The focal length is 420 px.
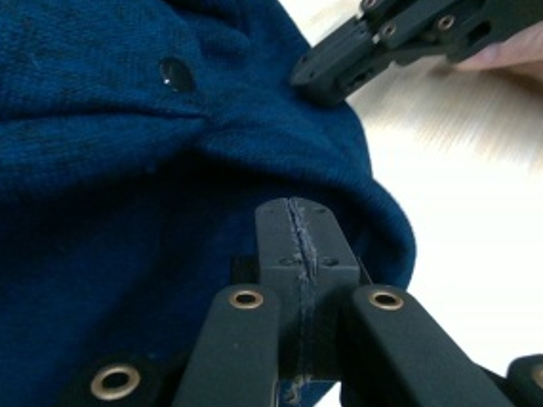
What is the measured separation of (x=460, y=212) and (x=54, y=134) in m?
0.178

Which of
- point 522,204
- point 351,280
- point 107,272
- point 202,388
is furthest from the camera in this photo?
point 522,204

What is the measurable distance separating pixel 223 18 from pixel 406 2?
0.082m

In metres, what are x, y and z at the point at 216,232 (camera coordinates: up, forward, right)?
(-0.011, 0.159, -0.022)

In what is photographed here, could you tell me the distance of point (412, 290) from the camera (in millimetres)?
178

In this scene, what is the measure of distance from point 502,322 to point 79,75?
186mm

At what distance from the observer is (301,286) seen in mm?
80

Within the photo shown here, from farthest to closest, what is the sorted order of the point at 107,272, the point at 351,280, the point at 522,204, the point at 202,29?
1. the point at 522,204
2. the point at 202,29
3. the point at 107,272
4. the point at 351,280

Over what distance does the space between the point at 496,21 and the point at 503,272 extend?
0.107 metres

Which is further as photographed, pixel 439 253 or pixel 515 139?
pixel 515 139

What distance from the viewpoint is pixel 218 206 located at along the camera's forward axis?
16.2 cm

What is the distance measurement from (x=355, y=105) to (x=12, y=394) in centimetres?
19.1

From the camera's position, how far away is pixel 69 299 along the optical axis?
13.4 cm

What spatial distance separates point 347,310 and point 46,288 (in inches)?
4.05

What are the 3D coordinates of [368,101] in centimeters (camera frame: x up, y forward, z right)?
(5.4, 22.1, 5.1)

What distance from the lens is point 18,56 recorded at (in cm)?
11.1

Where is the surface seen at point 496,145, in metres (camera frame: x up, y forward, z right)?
(0.031, 0.225, 0.119)

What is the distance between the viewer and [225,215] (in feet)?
0.527

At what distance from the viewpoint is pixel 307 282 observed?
80 mm

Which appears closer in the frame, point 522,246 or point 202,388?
point 202,388

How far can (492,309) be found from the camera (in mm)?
182

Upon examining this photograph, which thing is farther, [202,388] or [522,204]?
[522,204]

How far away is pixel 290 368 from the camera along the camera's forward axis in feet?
0.271
